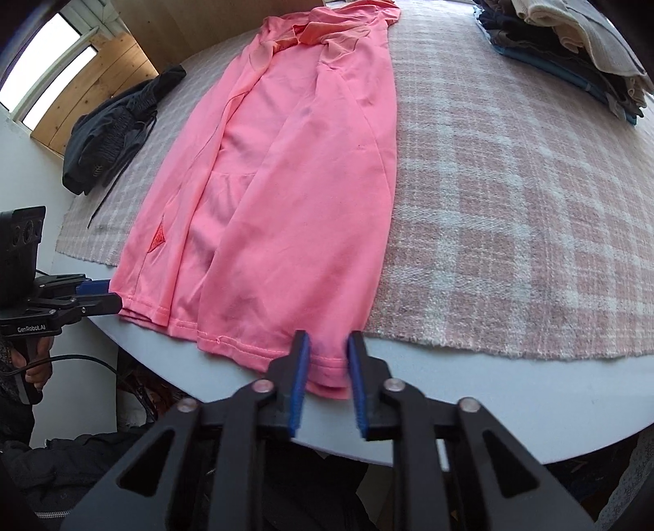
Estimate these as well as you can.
From the lens, the pink plaid blanket at pixel column 510, row 204 is about 12 centimeters away.
Seen from the camera, the pale round table at pixel column 490, row 387 lies at a depth of 10 centimeters.
From the camera's viewpoint, the closer of the pink shirt at pixel column 294, row 184 and the spot at pixel column 371, row 392 is the spot at pixel column 371, row 392.
